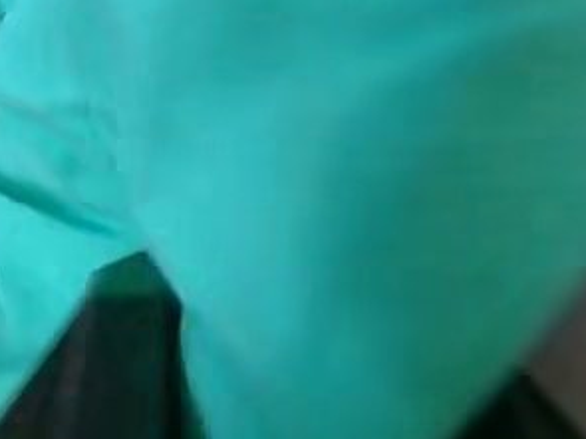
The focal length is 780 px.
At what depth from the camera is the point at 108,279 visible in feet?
0.233

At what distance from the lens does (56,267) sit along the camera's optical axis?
104 millimetres

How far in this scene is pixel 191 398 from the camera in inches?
2.56

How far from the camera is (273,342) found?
0.210 feet

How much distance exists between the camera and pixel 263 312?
2.54 inches

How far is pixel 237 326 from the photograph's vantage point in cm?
6.5

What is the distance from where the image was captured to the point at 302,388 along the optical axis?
0.206ft

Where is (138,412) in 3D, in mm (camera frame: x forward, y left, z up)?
(59, 12, -15)

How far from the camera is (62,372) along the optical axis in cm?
6.3

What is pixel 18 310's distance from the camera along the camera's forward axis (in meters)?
0.108
